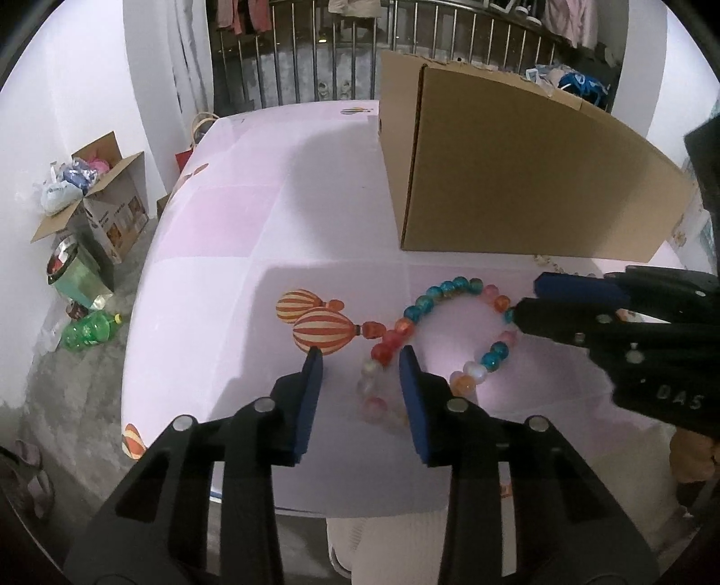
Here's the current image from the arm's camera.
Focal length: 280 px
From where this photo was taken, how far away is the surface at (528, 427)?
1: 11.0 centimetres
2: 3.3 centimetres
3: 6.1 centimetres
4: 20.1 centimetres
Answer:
3
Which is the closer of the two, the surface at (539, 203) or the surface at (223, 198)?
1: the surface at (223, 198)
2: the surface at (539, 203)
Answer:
2
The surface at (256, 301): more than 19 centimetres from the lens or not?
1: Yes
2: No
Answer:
2
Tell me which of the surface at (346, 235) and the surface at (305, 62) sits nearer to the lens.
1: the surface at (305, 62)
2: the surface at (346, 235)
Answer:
2
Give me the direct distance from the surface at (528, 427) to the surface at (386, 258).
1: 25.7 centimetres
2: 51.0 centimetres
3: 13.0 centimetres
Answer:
3
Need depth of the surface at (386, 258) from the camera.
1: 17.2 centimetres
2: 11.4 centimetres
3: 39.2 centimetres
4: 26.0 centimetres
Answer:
1
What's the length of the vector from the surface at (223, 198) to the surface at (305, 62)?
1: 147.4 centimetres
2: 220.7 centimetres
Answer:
2
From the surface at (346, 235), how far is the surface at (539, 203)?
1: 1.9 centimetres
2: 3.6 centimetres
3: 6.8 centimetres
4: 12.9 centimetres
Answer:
4
